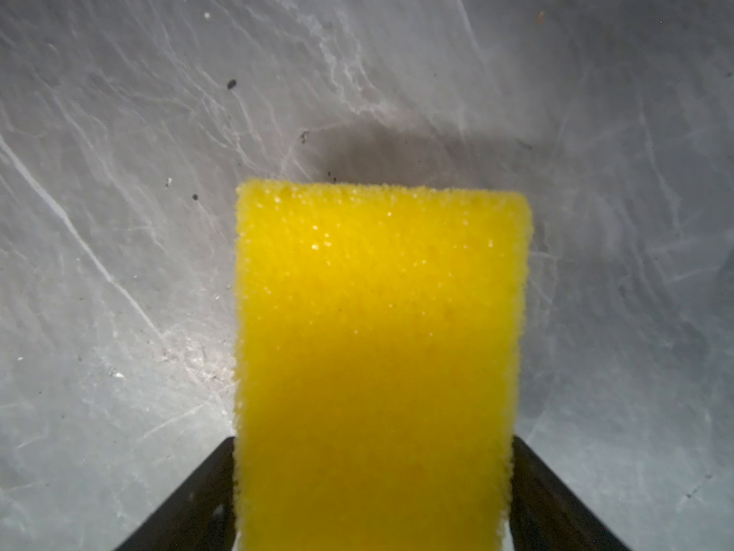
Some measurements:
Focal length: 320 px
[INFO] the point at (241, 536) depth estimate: 8.2 centimeters
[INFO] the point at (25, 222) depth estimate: 12.0 centimeters
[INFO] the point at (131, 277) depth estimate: 12.1 centimeters
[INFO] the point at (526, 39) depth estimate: 10.7 centimeters
